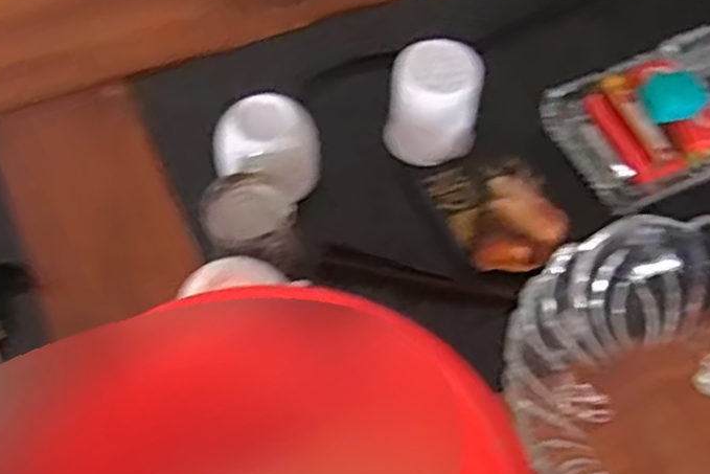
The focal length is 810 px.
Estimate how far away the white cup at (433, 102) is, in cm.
65.4
